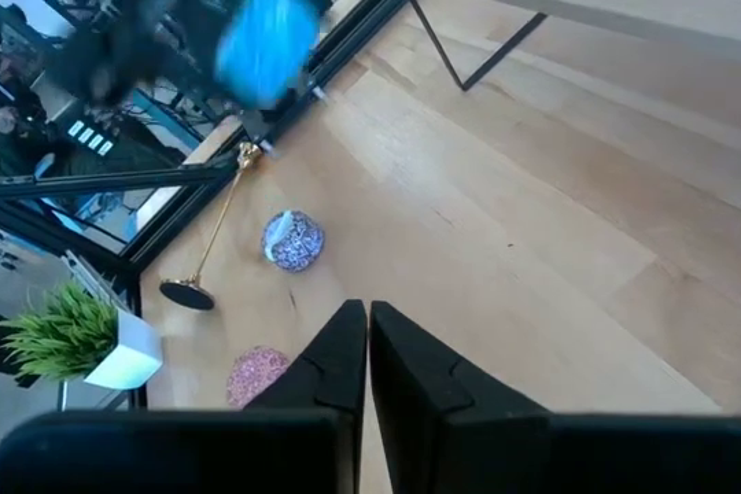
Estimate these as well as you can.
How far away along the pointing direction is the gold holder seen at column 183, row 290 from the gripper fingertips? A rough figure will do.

0.36 m

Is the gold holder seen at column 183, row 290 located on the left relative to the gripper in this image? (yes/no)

Yes

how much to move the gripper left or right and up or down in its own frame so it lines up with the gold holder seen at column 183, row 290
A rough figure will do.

Left 0.18 m and down 0.17 m

